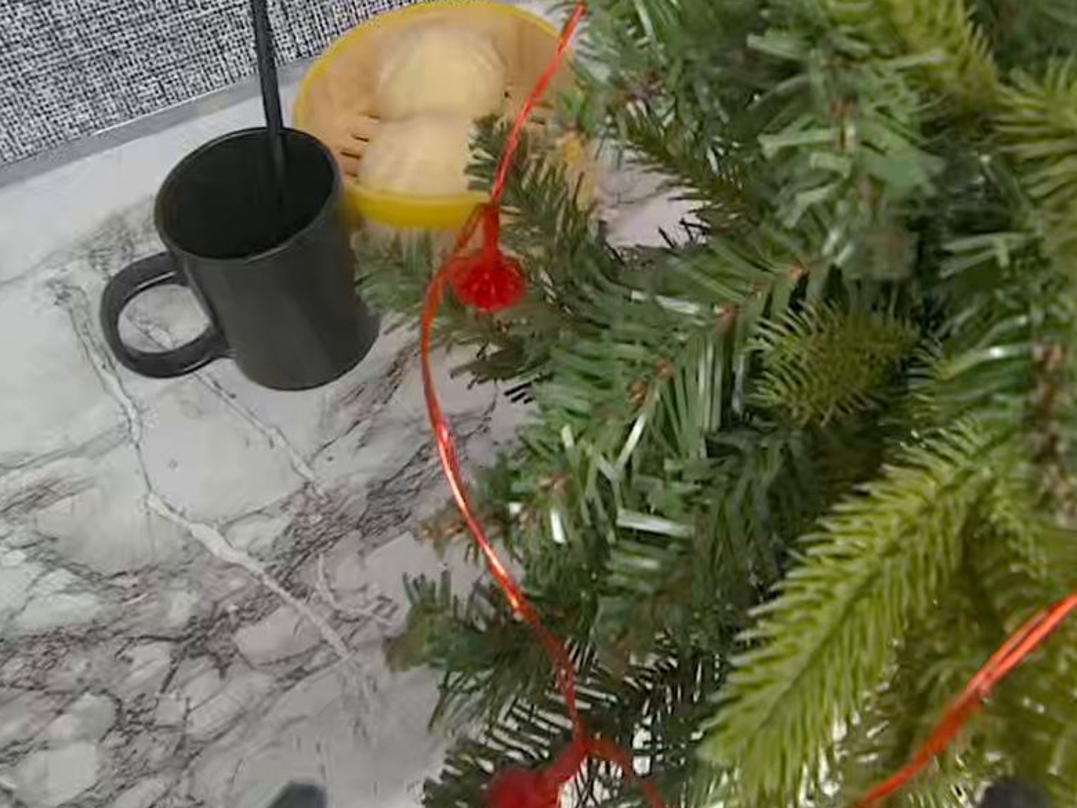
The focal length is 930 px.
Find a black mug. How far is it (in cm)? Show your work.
Position in the image: (265, 281)
Opposite edges: (101, 301), (348, 242)
Span in the image = sqrt((348 - 101)^2 + (301 - 242)^2) = 254 px
Actual span ≈ 10.9 cm
Distance = focal length * actual span / span in the image = 930 * 10.9 / 254 = 39.9 cm
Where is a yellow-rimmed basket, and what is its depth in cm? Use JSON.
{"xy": [340, 86], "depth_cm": 52.3}
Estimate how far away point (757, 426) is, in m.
0.189
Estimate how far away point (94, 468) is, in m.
0.435
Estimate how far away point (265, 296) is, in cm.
40.7
